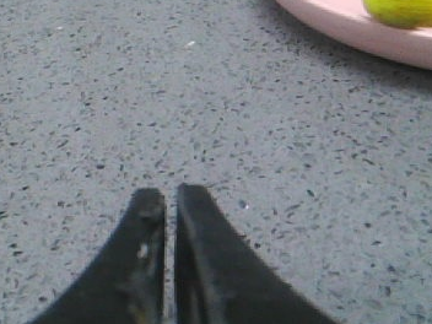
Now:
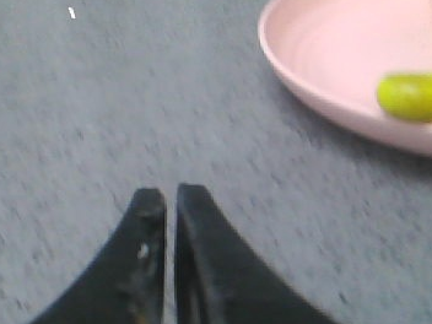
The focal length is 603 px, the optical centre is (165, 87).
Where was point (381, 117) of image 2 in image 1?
[364, 21]
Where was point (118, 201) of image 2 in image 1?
[86, 98]
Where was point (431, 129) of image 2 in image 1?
[416, 35]
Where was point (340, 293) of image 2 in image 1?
[310, 191]
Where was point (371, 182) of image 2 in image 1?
[347, 88]
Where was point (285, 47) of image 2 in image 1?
out of view
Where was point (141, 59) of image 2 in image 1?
out of view
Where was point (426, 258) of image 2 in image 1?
[398, 161]
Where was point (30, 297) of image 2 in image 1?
out of view
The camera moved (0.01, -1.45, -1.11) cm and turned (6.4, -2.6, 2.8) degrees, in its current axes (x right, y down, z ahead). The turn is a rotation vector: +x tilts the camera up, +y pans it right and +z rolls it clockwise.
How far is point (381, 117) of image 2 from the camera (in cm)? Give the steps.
Same point in image 1: (364, 21)
Lens distortion: small
With the camera's turn undone = (364, 21) rotated by (-6.4, 2.6, -2.8) degrees = (391, 78)
Disparity in y = 78 - 117 = -39 px
Pixels from centre = 78 - 87 = -9 px
Depth = (focal length * move down - pixels from centre * move ahead) / disparity = (603 * (-1.45) - (-9) * (-1.11)) / (-39) = (-874.35 - 9.99) / (-39) = -884.34 / (-39) = 22.7 cm
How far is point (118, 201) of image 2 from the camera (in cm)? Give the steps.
Same point in image 1: (86, 98)
Lens distortion: small
With the camera's turn undone = (86, 98) rotated by (-6.4, 2.6, -2.8) degrees = (115, 169)
Disparity in y = 169 - 201 = -32 px
Pixels from centre = 169 - 87 = 82 px
Depth = (focal length * move down - pixels from centre * move ahead) / disparity = (603 * (-1.45) - 82 * (-1.11)) / (-32) = (-874.35 - (-91.02)) / (-32) = -783.33 / (-32) = 24.5 cm
